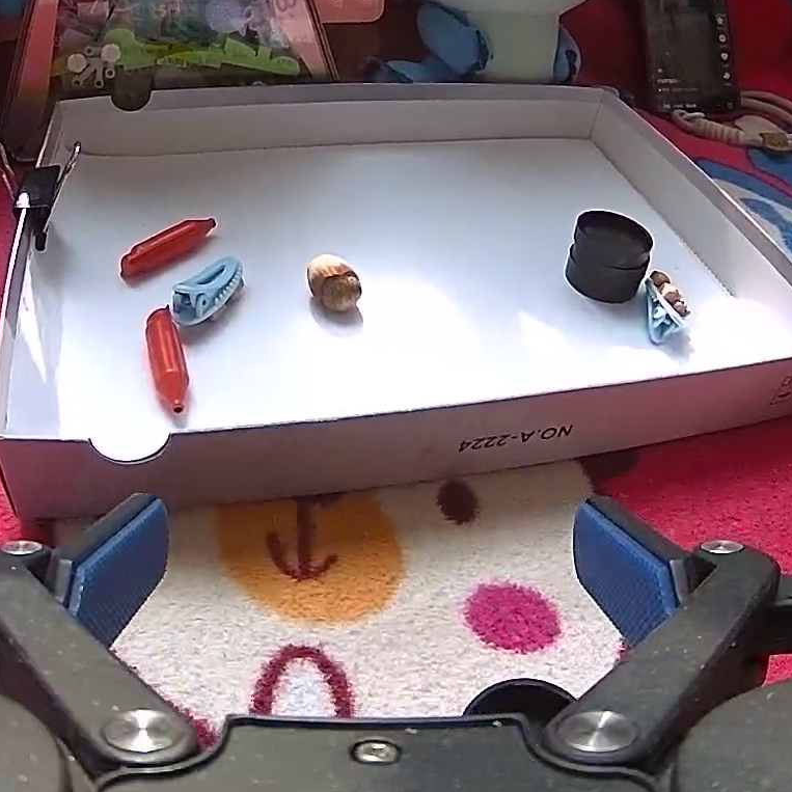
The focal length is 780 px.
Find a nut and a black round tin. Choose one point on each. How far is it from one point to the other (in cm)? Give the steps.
Nut: pixel (333, 284), depth ≈ 28.0 cm
Black round tin: pixel (608, 253), depth ≈ 30.4 cm
Offset across the image ≈ 11.1 cm
Depth offset = 30.4 - 28.0 = 2.4 cm
Distance = √(offset across the image² + depth offset²) = √(11.1² + 2.4²) = 11.4 cm
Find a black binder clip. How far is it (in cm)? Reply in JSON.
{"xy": [35, 194], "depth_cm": 27.2}
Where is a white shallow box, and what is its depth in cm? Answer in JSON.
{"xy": [267, 463], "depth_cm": 20.6}
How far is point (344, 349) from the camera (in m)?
0.272
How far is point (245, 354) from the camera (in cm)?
26.5
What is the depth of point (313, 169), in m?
0.370
